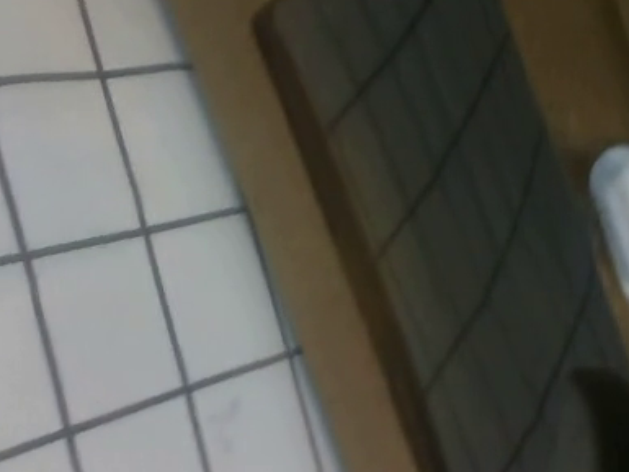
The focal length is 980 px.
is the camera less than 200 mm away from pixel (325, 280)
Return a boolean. false
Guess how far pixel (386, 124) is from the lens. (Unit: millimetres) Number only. 273
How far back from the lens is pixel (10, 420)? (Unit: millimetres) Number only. 257
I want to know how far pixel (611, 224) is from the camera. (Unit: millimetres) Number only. 237
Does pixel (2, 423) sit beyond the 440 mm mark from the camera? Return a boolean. false
